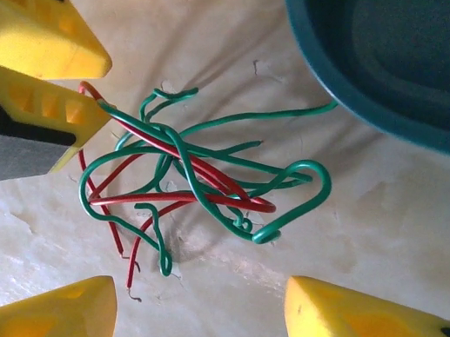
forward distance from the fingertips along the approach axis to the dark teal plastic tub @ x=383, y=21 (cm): 8.1
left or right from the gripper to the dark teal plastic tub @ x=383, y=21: right
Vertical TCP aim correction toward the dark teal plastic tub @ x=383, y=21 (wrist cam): up
